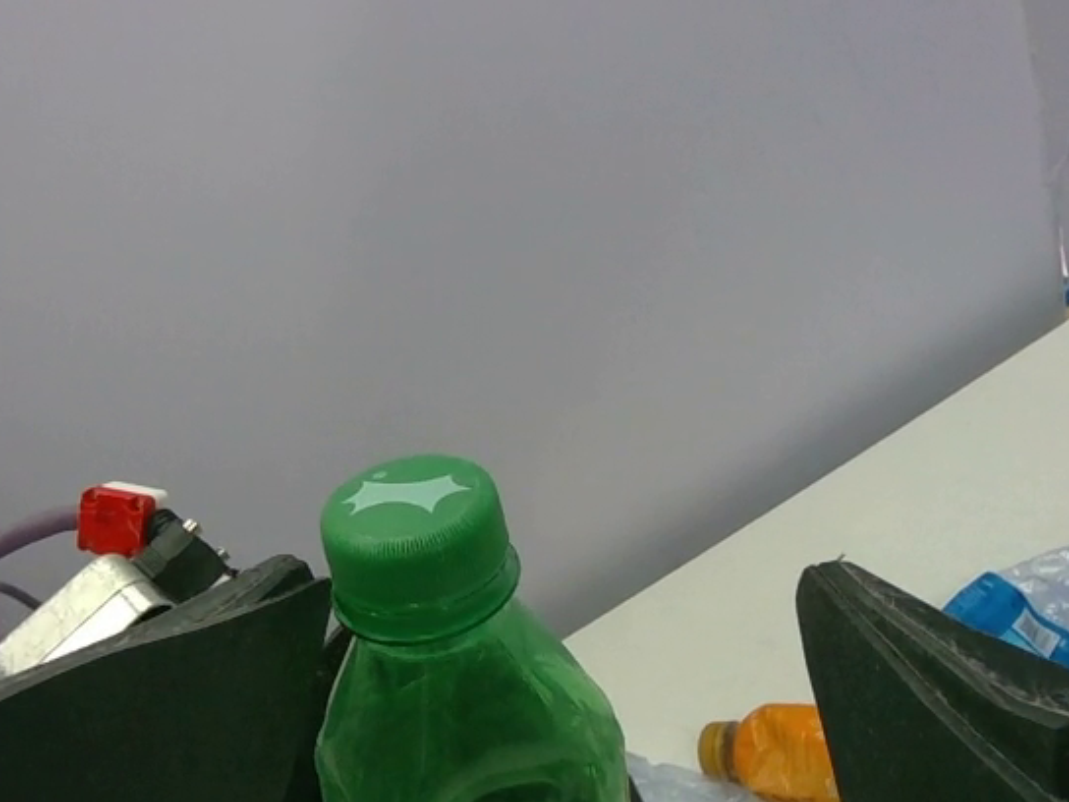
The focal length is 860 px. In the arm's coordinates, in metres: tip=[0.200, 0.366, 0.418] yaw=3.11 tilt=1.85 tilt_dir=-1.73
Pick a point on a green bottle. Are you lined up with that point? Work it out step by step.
Green bottle: pixel (470, 742)
Where the gripper would land if it went straight down: (560, 574)
Offset right in the picture ≈ -0.021 m
Offset up in the picture ≈ -0.020 m
Picture right, in the arm's axes = (cos(yaw), sin(yaw)) = (cos(3.11), sin(3.11)) = (-1.000, 0.032)
Picture up, in the arm's axes = (-sin(yaw), cos(yaw)) = (-0.032, -1.000)
Move = offset right × picture right + offset up × picture up = -0.021 × (-1.000, 0.032) + (-0.020) × (-0.032, -1.000) = (0.022, 0.019) m
New position = tip + move = (0.200, 0.366) + (0.022, 0.019) = (0.222, 0.385) m
Distance to move = √(0.022² + 0.019²) = 0.029 m
Lined up (within 0.02 m)? 0.029 ≥ 0.02, so no
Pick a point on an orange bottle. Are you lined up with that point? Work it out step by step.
Orange bottle: pixel (765, 755)
Where the gripper would land if it went straight down: (560, 574)
Offset right in the picture ≈ -0.030 m, ignoring height (the point only appears right of the landing spot because of the viewpoint)
Offset up in the picture ≈ 0.240 m, ignoring height (the point only appears below the landing spot because of the viewpoint)
Picture right, in the arm's axes = (cos(yaw), sin(yaw)) = (cos(3.11), sin(3.11)) = (-1.000, 0.032)
Picture up, in the arm's axes = (-sin(yaw), cos(yaw)) = (-0.032, -1.000)
Move = offset right × picture right + offset up × picture up = -0.030 × (-1.000, 0.032) + 0.240 × (-0.032, -1.000) = (0.022, -0.241) m
New position = tip + move = (0.200, 0.366) + (0.022, -0.241) = (0.222, 0.125) m
Distance to move = √(0.022² + (-0.241)²) = 0.242 m
Lined up (within 0.02 m)? 0.242 ≥ 0.02, so no
